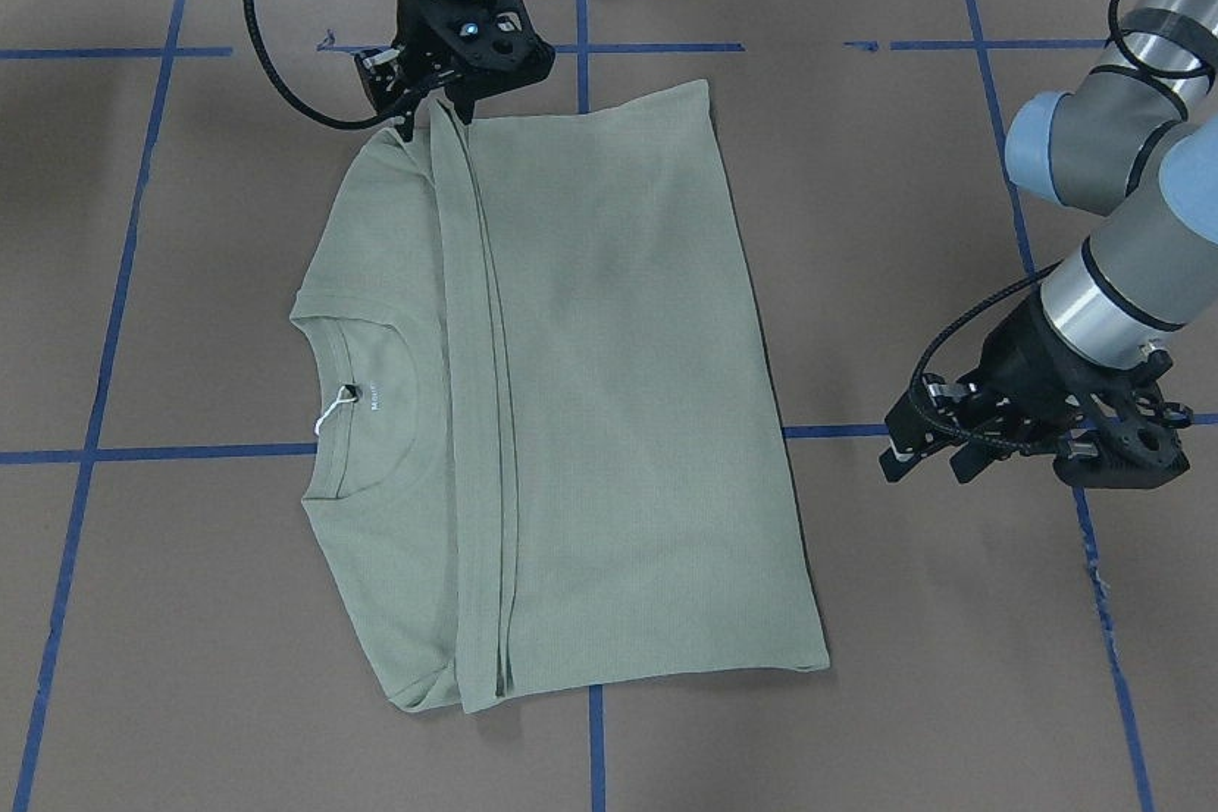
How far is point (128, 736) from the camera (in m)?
0.73
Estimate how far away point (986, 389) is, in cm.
65.4
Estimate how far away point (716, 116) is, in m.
0.97
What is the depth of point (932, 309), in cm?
89.3
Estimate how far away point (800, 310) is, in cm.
89.1
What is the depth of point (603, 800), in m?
0.72
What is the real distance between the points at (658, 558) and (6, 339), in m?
0.57
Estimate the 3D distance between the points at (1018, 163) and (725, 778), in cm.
49.0
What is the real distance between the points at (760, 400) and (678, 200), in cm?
20.0
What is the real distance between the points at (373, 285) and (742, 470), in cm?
35.3
